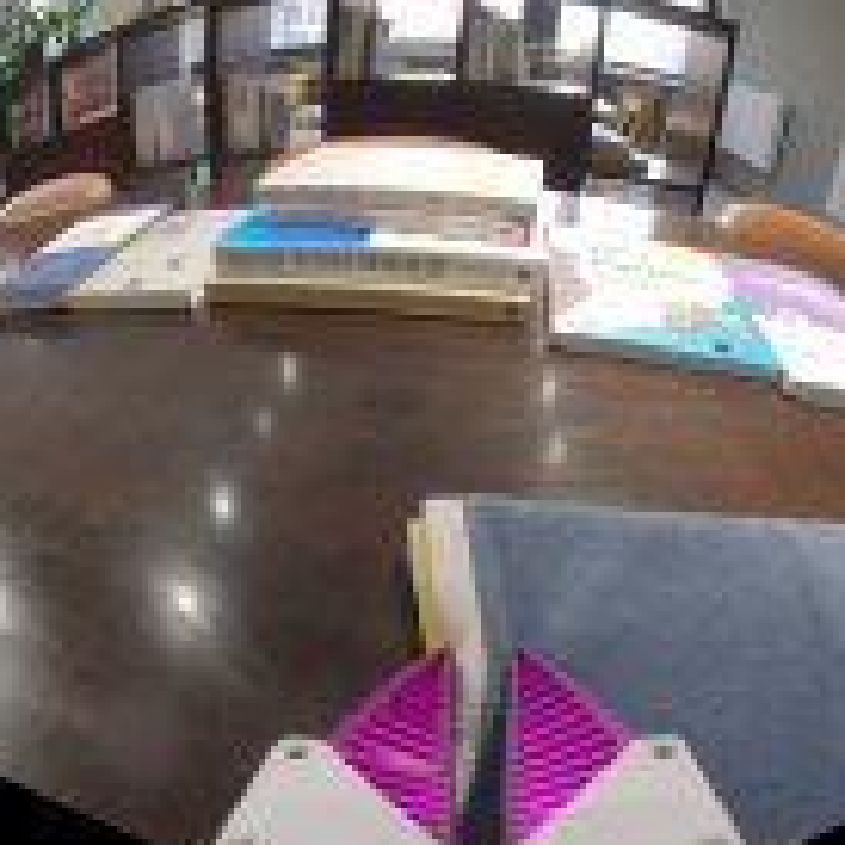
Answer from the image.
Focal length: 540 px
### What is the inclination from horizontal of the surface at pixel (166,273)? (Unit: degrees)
0 deg.

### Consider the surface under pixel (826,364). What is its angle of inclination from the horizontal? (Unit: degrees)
1 deg.

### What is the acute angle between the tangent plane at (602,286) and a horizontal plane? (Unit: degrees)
0 deg.

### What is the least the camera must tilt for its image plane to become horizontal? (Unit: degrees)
50 deg.

